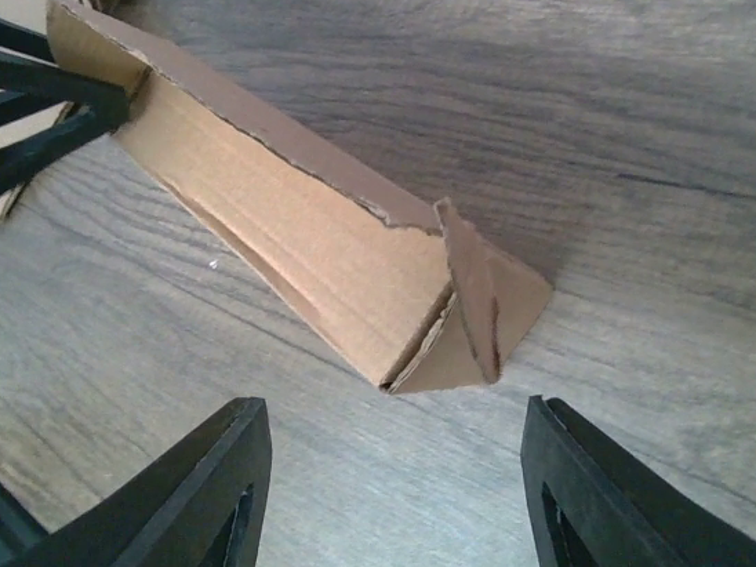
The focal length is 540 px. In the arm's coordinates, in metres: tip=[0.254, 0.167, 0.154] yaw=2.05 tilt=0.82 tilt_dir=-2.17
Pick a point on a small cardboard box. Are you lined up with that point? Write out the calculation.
Small cardboard box: pixel (420, 301)
Spot straight below the gripper: (557, 403)
Gap right in the picture ~ -0.015 m
Gap up in the picture ~ 0.029 m
Picture right, in the arm's axes = (cos(yaw), sin(yaw)) = (cos(2.05), sin(2.05)) = (-0.461, 0.887)
Picture up, in the arm's axes = (-sin(yaw), cos(yaw)) = (-0.887, -0.461)
Move = gap right * picture right + gap up * picture up = -0.015 * (-0.461, 0.887) + 0.029 * (-0.887, -0.461) = (-0.019, -0.027) m
Goal = tip + move = (0.254, 0.167) + (-0.019, -0.027) = (0.235, 0.140) m
Length of the move = sqrt((-0.019)**2 + (-0.027)**2) = 0.033 m
Lined up (within 0.02 m)? 0.033 >= 0.02, so no
